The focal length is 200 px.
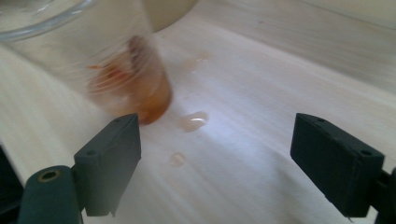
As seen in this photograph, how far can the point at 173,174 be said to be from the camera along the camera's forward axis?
0.13 m

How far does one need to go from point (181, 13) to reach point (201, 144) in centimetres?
13.6

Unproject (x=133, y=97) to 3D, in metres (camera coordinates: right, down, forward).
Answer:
(-0.040, -0.009, 0.126)

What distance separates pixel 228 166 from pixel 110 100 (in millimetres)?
83

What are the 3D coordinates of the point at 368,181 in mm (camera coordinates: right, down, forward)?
(53, 22, 63)

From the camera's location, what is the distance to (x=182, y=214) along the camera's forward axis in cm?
11.8

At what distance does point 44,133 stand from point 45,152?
1.7 cm

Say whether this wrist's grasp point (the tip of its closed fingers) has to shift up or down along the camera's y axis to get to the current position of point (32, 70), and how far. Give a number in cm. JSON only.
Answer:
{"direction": "up", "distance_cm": 4.8}

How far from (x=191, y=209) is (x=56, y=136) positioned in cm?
12.1

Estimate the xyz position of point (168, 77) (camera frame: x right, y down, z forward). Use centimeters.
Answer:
(-2.4, -2.8, 16.7)

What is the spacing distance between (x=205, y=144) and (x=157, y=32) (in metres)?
0.12

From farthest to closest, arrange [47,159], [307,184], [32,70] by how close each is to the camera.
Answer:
[32,70], [47,159], [307,184]

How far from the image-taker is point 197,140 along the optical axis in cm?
13.8

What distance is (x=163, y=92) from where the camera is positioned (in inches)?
5.66

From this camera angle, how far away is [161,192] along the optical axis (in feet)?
0.41

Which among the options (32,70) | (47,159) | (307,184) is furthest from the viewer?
(32,70)

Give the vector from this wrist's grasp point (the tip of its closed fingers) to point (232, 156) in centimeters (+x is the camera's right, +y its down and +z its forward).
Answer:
(1.3, 2.2, 1.7)

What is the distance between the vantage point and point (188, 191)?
0.12 meters

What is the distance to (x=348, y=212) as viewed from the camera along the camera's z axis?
0.217 ft

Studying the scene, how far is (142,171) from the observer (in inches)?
5.27

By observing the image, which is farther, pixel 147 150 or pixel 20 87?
pixel 20 87

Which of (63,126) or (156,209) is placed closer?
(156,209)

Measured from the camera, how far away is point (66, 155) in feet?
0.49

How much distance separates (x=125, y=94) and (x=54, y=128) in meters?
0.09

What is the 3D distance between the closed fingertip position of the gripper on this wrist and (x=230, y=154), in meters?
0.03

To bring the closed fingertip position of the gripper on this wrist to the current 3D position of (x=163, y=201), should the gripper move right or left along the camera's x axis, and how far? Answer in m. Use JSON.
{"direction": "left", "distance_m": 0.029}

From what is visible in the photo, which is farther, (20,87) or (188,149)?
(20,87)
